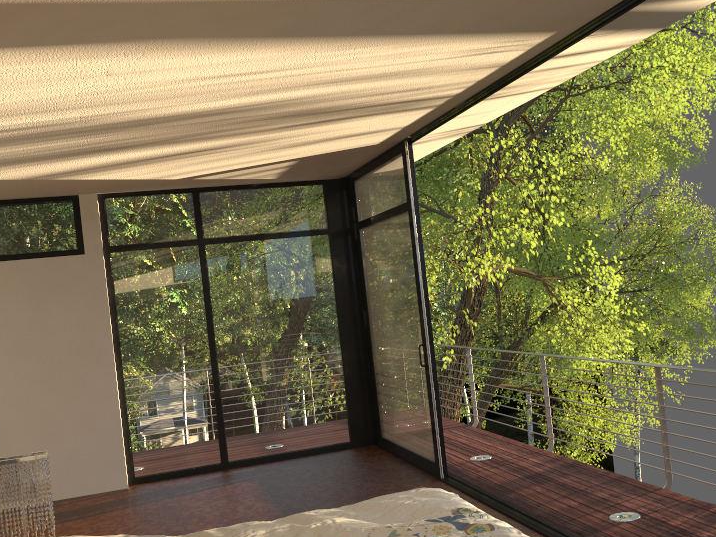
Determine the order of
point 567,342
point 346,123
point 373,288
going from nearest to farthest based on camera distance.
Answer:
point 346,123, point 373,288, point 567,342

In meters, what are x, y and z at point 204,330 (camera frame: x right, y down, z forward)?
(-1.33, 0.54, 7.91)

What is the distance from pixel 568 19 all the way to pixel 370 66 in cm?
84

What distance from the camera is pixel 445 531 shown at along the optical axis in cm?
297

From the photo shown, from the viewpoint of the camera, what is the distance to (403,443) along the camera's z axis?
23.8 ft

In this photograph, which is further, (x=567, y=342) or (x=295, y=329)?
(x=567, y=342)

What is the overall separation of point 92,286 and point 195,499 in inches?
79.9

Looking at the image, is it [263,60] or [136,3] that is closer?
[136,3]

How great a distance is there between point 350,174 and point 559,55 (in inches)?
148

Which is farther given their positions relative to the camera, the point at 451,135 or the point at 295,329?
the point at 295,329

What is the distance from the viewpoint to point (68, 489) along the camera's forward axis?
7479mm

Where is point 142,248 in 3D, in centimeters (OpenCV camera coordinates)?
(-184, -17, 781)

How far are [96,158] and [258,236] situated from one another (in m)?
3.89

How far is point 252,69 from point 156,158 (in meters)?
1.57

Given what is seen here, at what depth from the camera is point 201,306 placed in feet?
25.9

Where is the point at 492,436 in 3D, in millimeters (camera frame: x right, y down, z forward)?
(1202, 1506, 7828)

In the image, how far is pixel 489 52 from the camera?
12.8ft

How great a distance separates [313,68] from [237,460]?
206 inches

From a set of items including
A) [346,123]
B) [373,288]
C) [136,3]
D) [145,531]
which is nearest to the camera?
[136,3]

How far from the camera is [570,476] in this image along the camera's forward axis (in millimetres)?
5949

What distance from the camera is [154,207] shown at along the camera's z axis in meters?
7.86

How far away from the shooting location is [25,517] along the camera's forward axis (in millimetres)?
4134

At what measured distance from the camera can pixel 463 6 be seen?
298 cm
